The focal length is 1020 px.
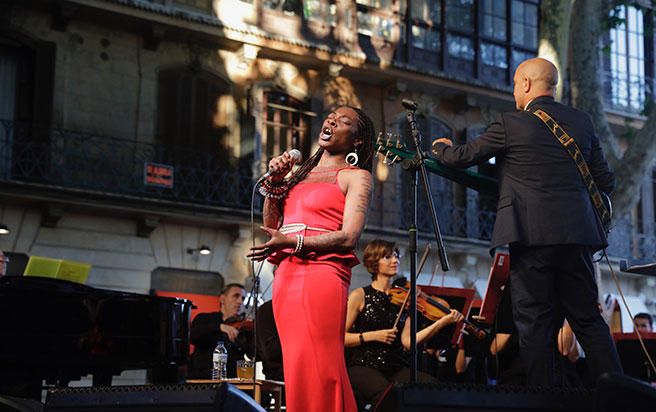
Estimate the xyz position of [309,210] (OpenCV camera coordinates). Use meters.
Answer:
(-0.08, 0.02, 4.54)

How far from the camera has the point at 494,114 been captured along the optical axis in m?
23.1

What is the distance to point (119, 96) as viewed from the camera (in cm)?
1867

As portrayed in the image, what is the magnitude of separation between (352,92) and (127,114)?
196 inches

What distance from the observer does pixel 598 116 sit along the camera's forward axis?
565 inches

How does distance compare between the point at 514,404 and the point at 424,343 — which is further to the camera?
the point at 424,343

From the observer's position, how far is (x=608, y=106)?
79.8 ft

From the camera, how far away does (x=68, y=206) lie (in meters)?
17.6

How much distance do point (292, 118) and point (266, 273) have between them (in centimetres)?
338

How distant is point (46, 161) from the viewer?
17.5 metres

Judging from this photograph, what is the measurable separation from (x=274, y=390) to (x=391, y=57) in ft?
47.9

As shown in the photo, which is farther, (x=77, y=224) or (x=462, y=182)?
(x=77, y=224)

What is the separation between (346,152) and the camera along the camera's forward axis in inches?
186

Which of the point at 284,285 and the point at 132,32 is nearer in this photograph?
the point at 284,285

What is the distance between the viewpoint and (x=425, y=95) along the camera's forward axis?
22031mm

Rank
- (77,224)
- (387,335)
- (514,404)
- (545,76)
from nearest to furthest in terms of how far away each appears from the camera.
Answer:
(514,404) < (545,76) < (387,335) < (77,224)

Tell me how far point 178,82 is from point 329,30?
10.8 ft

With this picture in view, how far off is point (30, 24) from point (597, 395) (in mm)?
16274

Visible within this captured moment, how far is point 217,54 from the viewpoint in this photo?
1972 centimetres

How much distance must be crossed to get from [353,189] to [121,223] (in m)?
14.3

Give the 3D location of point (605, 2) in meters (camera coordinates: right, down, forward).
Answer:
(4.27, -3.13, 15.70)

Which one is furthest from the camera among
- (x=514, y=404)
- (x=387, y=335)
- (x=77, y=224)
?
(x=77, y=224)

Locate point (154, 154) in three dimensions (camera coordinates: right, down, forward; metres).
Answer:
(-3.16, -0.94, 18.59)
